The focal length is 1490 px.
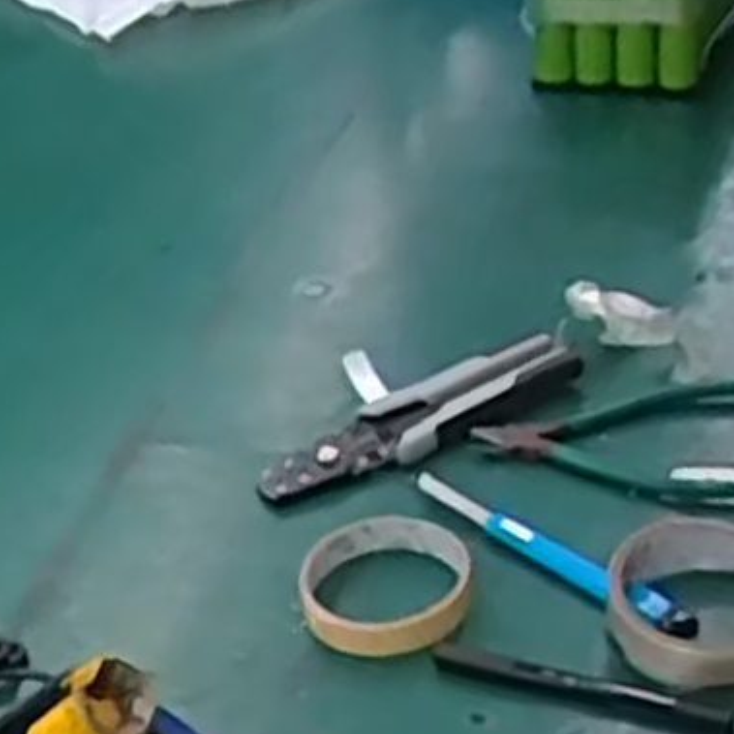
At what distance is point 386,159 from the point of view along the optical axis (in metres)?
1.109

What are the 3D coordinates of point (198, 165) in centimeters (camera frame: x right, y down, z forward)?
(-12.3, -14.8, 110.8)

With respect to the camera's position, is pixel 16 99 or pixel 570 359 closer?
pixel 570 359

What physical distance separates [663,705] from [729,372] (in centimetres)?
26.3

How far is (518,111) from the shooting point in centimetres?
116.1

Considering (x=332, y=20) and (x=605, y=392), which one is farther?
(x=332, y=20)

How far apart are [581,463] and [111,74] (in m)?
0.650

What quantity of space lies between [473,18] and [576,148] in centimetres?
28.9

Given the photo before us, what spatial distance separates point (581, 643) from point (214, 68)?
2.450 ft

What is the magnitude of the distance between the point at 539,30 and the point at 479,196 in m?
0.200

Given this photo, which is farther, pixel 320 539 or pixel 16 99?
pixel 16 99

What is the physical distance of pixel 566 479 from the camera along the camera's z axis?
784 millimetres

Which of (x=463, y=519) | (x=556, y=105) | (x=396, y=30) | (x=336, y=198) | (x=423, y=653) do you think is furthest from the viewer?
(x=396, y=30)

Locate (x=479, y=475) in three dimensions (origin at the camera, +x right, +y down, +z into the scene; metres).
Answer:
(0.060, 0.058, 0.789)

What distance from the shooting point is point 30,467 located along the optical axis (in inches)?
32.65

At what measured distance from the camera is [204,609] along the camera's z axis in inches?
28.68

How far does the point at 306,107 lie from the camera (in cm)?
119.9

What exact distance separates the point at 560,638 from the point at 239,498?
20.4cm

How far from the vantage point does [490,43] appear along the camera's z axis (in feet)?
4.251

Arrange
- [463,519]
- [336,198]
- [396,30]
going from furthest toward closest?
[396,30]
[336,198]
[463,519]

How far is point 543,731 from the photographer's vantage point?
2.107ft

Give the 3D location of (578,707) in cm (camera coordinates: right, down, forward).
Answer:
(9.3, 15.0, 64.9)

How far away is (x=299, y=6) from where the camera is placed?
4.505ft
